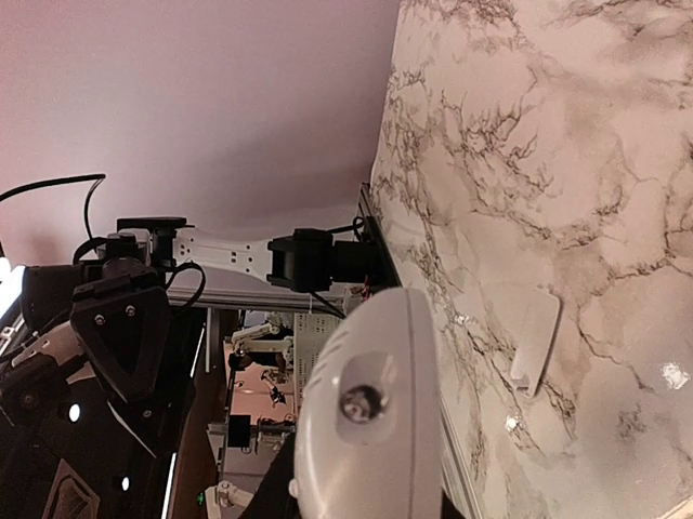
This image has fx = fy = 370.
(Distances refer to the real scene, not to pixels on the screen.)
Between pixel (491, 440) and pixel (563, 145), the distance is 189 millimetres.
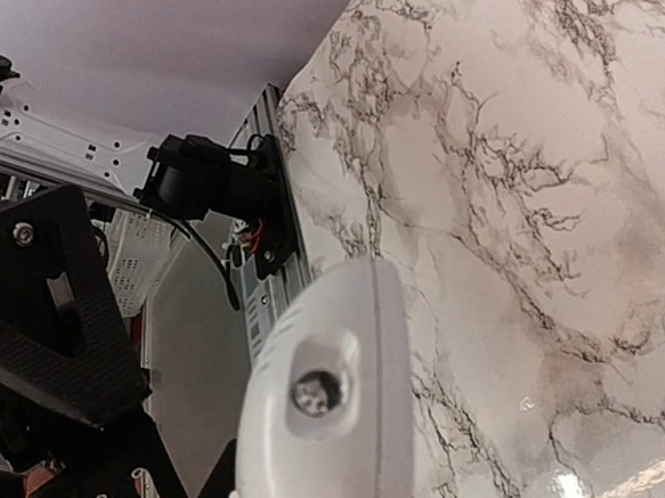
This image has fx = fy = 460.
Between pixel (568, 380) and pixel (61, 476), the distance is 237 millimetres.
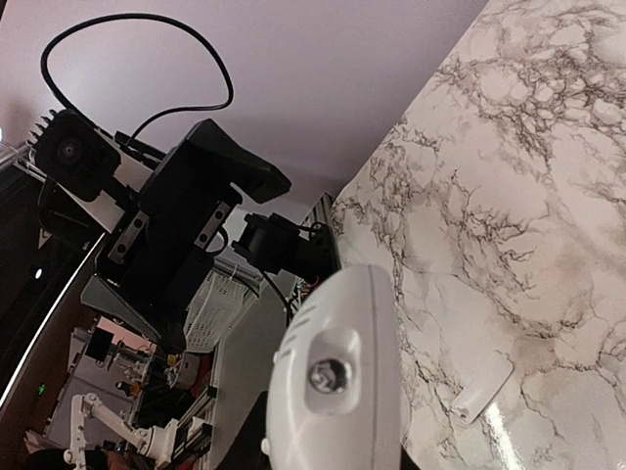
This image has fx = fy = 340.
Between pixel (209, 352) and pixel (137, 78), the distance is 815 millimetres.
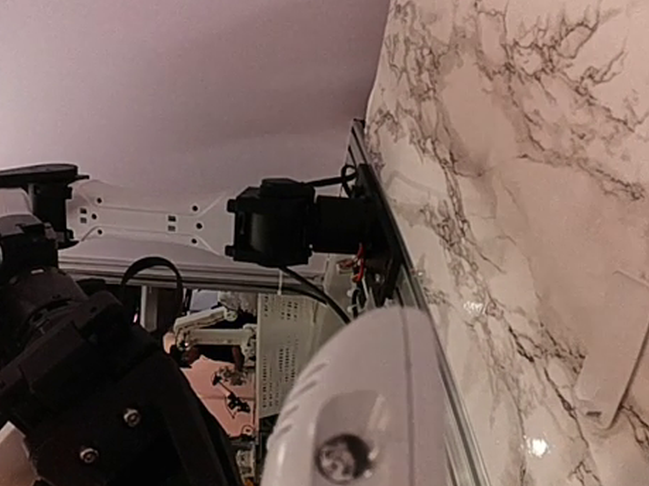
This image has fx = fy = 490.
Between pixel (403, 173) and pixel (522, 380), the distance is 265 millimetres.
